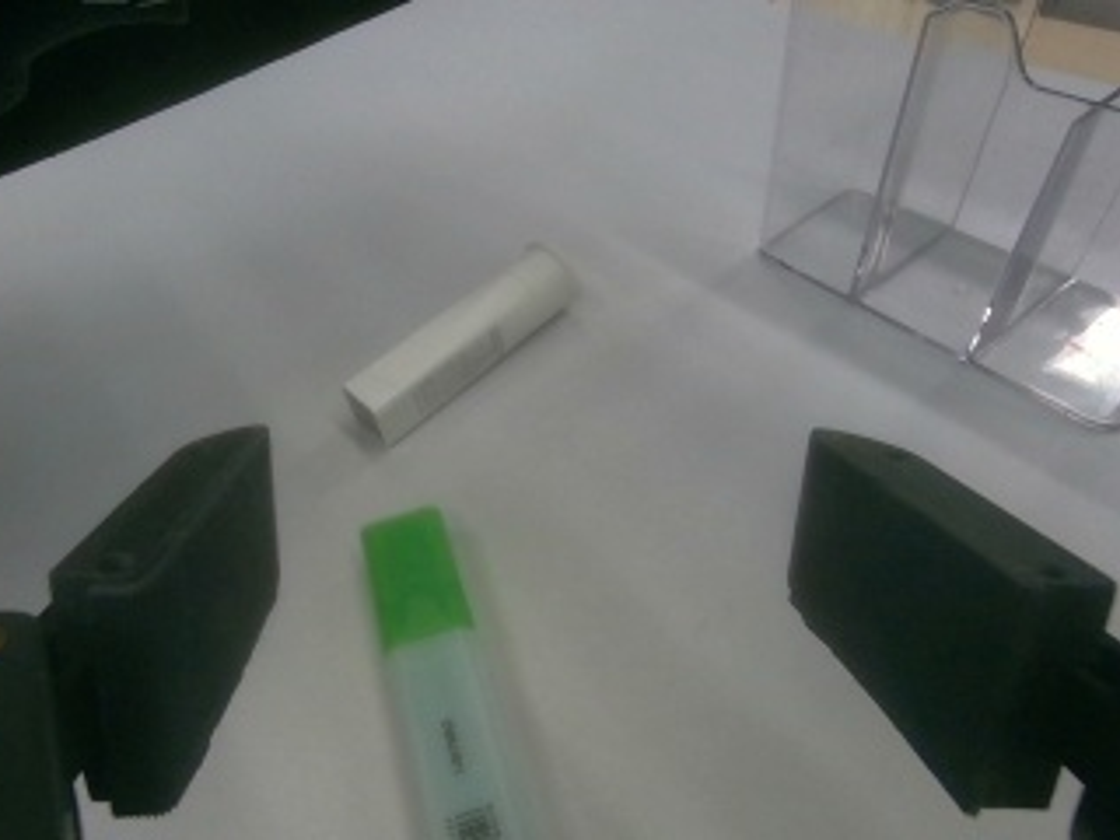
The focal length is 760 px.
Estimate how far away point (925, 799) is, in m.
0.163
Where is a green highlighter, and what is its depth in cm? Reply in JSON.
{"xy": [425, 621], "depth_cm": 19.1}
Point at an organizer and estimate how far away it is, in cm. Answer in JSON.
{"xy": [988, 204], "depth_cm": 20.4}
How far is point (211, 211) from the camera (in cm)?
36.8
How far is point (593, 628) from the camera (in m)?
0.200
